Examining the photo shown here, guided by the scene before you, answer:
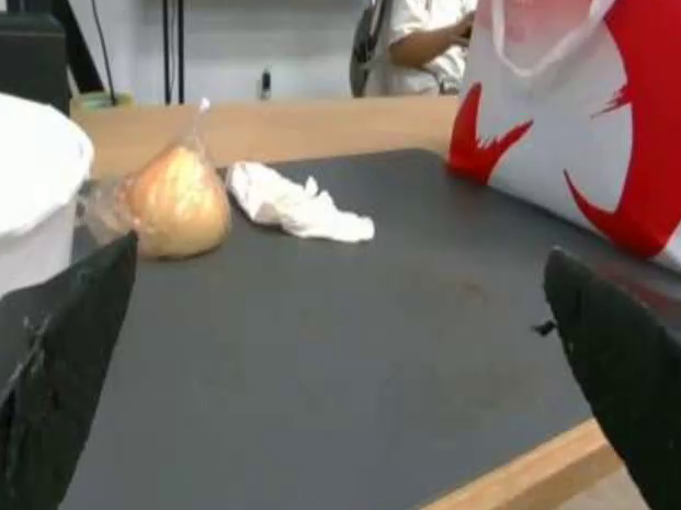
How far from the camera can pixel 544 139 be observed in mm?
534

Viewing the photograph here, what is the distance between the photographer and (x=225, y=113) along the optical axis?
75.1 cm

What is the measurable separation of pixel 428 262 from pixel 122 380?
256mm

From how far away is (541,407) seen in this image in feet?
1.034

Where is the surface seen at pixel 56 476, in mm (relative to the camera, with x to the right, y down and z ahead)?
(-49, 29, 87)

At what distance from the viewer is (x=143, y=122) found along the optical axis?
0.689 meters

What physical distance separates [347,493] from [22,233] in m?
0.161

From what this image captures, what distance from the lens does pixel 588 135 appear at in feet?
1.633

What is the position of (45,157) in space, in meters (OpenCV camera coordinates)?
(-0.160, -0.040, 0.275)

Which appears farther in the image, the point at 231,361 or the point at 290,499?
the point at 231,361

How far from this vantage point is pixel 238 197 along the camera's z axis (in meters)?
0.482

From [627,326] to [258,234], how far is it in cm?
36.5

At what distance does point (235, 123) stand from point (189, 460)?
0.519 meters

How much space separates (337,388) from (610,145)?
32.6 centimetres

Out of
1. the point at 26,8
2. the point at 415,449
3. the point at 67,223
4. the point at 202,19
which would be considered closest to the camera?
the point at 67,223

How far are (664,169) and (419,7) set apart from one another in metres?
1.823

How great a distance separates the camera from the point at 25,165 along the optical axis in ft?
0.940

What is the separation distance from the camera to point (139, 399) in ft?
0.889

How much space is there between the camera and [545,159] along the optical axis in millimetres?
542

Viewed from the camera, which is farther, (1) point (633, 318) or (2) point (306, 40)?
(2) point (306, 40)

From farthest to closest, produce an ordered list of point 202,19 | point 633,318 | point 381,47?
point 202,19, point 381,47, point 633,318

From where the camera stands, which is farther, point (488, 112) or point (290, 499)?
point (488, 112)

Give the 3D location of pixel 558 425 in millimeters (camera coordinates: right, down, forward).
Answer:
(121, 71, 306)
